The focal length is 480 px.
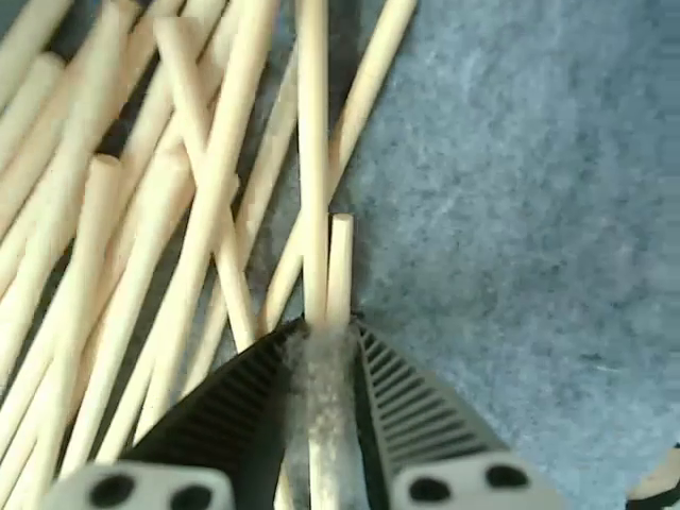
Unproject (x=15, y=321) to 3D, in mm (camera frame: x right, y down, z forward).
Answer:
(-80, 16, 119)

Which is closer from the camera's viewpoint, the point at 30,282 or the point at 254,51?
the point at 254,51

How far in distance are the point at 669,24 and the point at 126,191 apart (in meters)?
0.12

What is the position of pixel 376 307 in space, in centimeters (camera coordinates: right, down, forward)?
(1.0, 1.4, 12.7)

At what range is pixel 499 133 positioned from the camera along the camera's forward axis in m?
0.11

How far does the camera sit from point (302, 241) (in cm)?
11.2

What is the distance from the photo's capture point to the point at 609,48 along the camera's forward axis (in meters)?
0.10

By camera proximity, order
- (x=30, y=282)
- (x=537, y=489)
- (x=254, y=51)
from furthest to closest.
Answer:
(x=30, y=282) → (x=254, y=51) → (x=537, y=489)

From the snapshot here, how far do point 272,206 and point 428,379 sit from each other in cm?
5.3

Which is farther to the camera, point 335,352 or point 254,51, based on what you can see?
point 335,352

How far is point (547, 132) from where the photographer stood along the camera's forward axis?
0.352ft

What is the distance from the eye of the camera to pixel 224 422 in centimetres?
9.2

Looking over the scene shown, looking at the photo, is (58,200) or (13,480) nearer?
(58,200)

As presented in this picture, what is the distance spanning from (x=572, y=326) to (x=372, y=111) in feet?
0.26

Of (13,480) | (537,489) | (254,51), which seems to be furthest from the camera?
(13,480)

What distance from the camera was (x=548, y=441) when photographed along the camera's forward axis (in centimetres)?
14.6

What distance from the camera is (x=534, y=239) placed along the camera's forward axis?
0.12 meters

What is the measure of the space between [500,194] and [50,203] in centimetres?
10.2

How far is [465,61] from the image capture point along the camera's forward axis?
100 mm

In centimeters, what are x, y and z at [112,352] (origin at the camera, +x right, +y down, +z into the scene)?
(-5.8, 2.5, 12.2)

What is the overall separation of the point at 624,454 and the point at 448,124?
0.12 metres

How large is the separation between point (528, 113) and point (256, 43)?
0.195ft

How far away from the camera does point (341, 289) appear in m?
0.12
